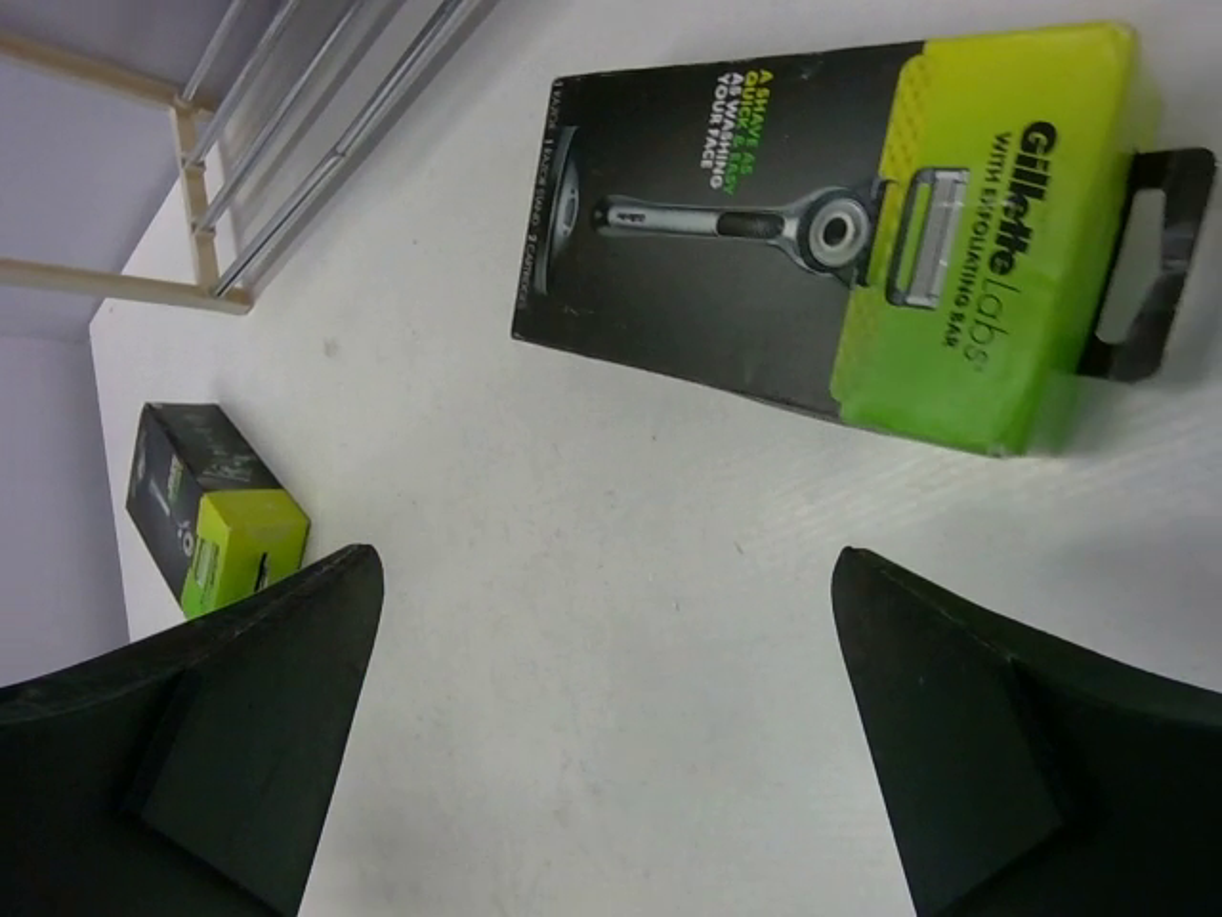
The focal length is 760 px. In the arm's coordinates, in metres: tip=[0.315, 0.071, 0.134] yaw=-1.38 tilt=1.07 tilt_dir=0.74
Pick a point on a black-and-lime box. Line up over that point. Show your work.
Black-and-lime box: pixel (222, 530)
Where the gripper would land: (877, 508)
Offset right in the picture ≈ -0.394 m
Offset up in the picture ≈ -0.035 m
Picture right, in the arm's axes = (cos(yaw), sin(yaw)) = (cos(-1.38), sin(-1.38)) = (0.190, -0.982)
Picture up, in the arm's axes = (-sin(yaw), cos(yaw)) = (0.982, 0.190)
Move = offset right · picture right + offset up · picture up = -0.394 · (0.190, -0.982) + (-0.035) · (0.982, 0.190) = (-0.109, 0.380) m
New position = tip + move = (0.315, 0.071) + (-0.109, 0.380) = (0.206, 0.451) m
Distance to move = √((-0.109)² + 0.380²) = 0.395 m
Lined up already (within 0.02 m)? 0.395 ≥ 0.02, so no
